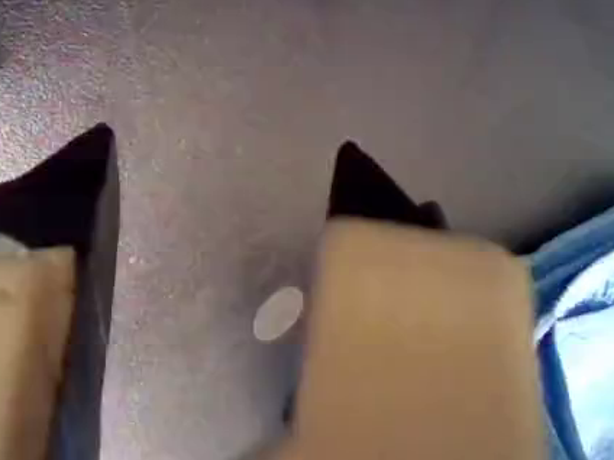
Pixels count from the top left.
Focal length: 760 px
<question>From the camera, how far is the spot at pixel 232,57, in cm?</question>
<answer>~19.5 cm</answer>
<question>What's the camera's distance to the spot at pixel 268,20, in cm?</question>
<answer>~19.6 cm</answer>
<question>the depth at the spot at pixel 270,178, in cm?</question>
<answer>~22.3 cm</answer>
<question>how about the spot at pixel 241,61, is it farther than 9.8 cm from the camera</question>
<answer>yes</answer>
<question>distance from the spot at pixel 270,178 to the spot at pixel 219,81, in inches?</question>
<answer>~1.5 in</answer>
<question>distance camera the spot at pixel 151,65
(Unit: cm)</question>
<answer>~18.2 cm</answer>
